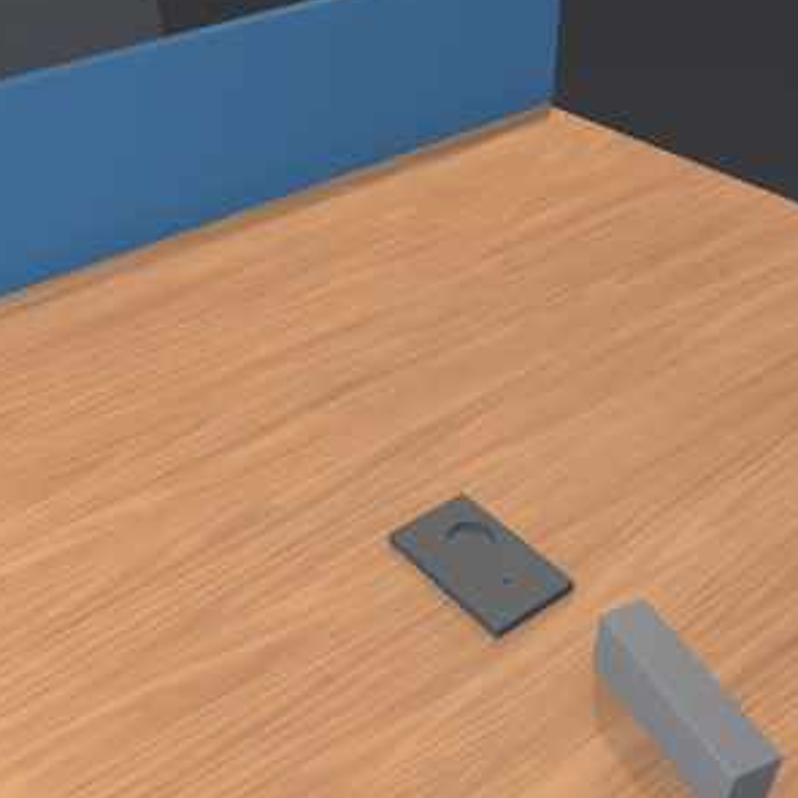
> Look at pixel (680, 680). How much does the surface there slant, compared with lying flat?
0 degrees
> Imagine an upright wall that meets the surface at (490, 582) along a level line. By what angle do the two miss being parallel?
89 degrees
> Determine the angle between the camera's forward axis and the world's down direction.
54 degrees
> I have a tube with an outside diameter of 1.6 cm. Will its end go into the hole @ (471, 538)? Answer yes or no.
yes
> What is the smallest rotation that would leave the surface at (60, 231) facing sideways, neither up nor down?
0 degrees
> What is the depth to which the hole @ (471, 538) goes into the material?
0.5 cm
